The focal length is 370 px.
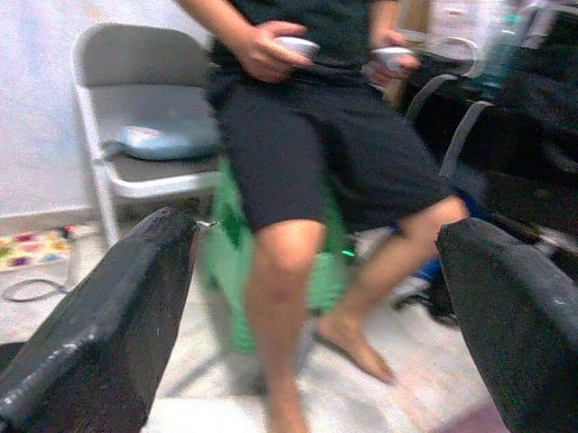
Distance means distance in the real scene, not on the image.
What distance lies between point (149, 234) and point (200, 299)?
107.9 centimetres

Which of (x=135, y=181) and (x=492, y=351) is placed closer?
(x=492, y=351)

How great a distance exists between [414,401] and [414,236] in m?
0.434

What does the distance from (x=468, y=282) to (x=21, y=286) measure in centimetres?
126.8

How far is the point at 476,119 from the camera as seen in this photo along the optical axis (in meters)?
0.971

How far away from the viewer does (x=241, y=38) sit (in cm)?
64.5

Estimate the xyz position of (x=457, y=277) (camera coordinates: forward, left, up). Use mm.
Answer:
(92, -42, -16)

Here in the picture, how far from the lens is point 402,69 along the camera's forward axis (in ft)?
2.477

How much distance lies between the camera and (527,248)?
7.5 centimetres

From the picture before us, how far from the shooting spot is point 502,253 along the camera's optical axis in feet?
0.246

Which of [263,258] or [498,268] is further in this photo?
[263,258]

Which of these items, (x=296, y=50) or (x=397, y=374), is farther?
(x=397, y=374)

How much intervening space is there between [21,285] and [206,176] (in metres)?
0.626

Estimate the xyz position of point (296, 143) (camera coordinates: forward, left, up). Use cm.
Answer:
(64.7, -1.0, 12.4)

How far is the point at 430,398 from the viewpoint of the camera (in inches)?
36.29

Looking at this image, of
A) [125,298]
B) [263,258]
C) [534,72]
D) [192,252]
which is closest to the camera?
[125,298]

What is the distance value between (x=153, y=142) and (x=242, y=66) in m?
0.400

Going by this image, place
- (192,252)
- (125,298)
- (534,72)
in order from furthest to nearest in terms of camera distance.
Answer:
(534,72)
(192,252)
(125,298)

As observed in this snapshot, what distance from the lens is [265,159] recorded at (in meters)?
0.639

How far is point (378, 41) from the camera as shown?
793 millimetres

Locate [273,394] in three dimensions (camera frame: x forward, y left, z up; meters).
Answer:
(0.744, 0.036, -0.368)

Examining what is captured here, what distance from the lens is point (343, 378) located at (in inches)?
37.12

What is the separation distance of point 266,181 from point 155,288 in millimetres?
556
